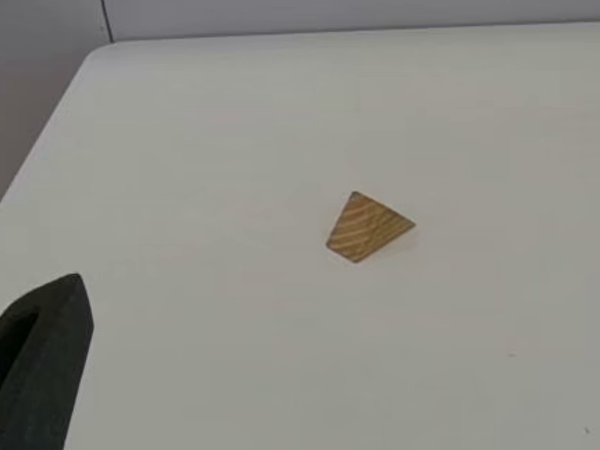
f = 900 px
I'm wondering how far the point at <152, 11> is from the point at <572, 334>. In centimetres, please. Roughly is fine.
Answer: 46 centimetres
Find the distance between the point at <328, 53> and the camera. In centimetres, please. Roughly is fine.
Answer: 71 centimetres
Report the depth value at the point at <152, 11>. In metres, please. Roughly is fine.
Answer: 0.74 metres
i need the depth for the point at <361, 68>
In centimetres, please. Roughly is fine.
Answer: 68 centimetres
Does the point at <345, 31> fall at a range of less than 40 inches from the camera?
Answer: yes
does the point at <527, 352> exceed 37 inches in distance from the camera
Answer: no
